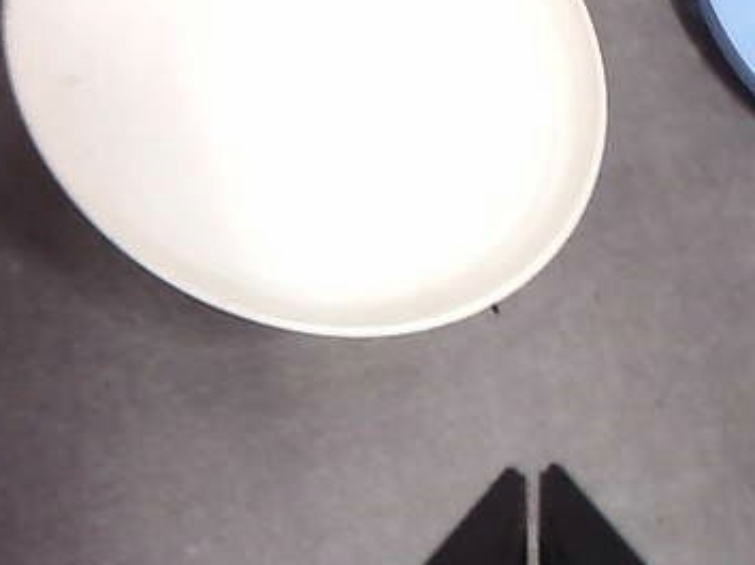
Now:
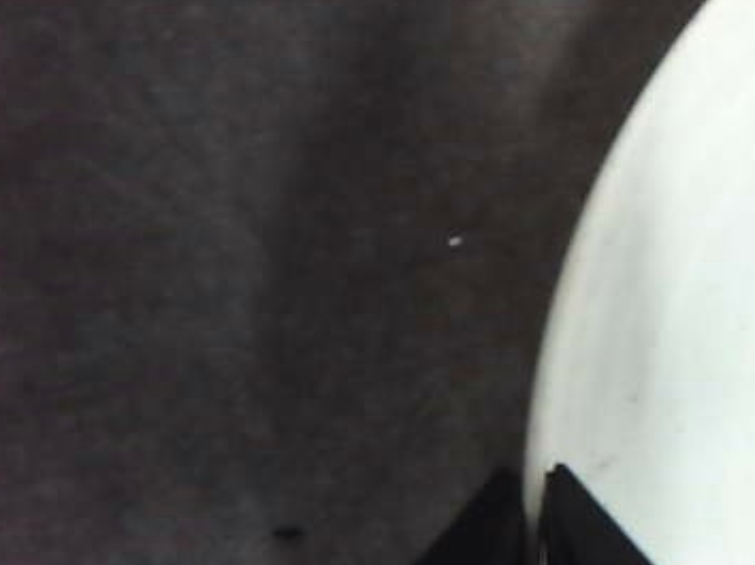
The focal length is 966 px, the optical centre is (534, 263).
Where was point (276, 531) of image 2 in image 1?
out of view
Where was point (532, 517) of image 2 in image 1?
on the gripper
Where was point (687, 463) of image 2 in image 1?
[149, 64]
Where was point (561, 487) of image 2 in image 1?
on the gripper
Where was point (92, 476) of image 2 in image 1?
out of view
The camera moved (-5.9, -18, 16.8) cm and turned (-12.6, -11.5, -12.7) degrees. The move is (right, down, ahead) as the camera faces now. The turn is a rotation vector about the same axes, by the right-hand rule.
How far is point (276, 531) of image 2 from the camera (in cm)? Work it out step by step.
Same point in image 1: out of view, so can't triangulate
Depth ~ 13.8 cm
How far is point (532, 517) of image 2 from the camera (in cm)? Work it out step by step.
Same point in image 1: it moves with the camera, so can't triangulate
Depth ~ 12.0 cm
